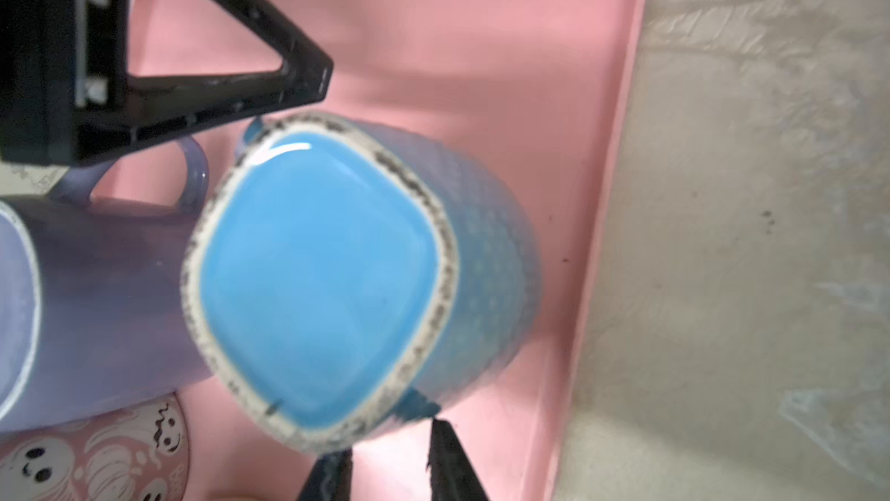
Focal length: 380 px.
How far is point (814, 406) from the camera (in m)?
0.121
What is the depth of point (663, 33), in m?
0.144
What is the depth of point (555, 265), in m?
0.147
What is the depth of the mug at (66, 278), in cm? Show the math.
Real size ≈ 8.0 cm
Opposite edges: (44, 196), (102, 412)
Size in pixels = √((102 − 44)² + (412 − 196)²) = 224 px
Distance = focal length × real size / size in pixels = 380 × 8.0 / 224 = 13.6 cm
